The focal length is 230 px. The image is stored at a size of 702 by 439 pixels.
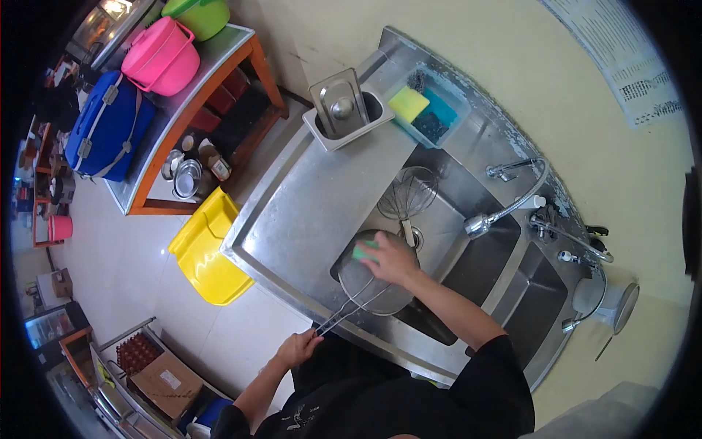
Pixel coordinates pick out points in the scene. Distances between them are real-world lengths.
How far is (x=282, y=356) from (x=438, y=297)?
373 millimetres

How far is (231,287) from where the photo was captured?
0.786 metres

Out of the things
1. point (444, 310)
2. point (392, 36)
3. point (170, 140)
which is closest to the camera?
point (444, 310)

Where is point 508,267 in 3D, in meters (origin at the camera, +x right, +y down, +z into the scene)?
(0.488, 0.143, 0.596)

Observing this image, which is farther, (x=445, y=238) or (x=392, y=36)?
(x=445, y=238)

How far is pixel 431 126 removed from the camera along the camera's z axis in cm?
55.5

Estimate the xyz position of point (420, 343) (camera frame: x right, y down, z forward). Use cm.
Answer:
(18.5, 35.2, 56.9)

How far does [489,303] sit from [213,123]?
5.360ft

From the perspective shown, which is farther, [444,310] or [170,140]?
[170,140]

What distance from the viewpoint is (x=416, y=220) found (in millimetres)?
885

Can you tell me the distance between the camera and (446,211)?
2.953ft

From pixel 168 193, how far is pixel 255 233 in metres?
0.967

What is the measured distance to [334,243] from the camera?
548 millimetres

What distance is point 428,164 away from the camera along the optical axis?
795 mm

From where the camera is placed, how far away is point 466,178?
0.908 m

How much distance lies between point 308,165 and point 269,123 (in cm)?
96.8

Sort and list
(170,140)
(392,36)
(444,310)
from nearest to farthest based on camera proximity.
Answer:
(444,310) < (392,36) < (170,140)

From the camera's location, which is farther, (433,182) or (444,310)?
(433,182)

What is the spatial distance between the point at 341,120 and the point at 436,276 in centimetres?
70.8

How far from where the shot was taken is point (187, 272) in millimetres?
748

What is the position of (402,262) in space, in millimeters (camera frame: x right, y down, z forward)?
(103, 90, 496)

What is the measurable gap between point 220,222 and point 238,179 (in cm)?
67.5

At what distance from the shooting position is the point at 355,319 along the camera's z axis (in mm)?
557
